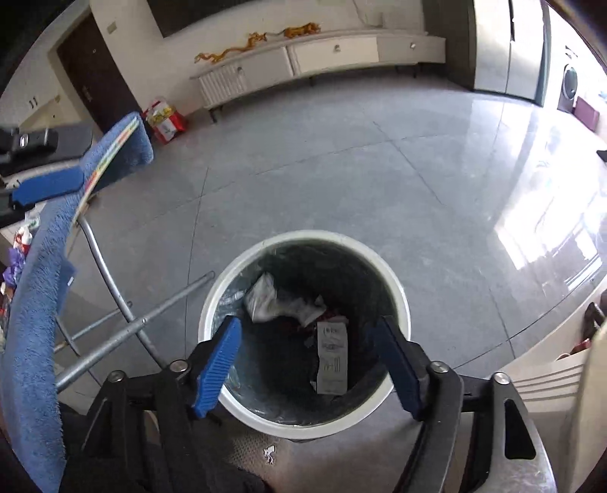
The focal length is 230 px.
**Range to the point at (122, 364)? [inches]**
20.3 inches

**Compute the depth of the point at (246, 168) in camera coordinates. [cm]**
87.7 centimeters

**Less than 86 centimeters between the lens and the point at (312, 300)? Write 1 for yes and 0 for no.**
1

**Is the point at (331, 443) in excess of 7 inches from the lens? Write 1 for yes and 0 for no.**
1

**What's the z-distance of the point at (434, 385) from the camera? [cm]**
6.5 centimeters

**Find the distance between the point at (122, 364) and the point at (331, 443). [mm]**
666 millimeters

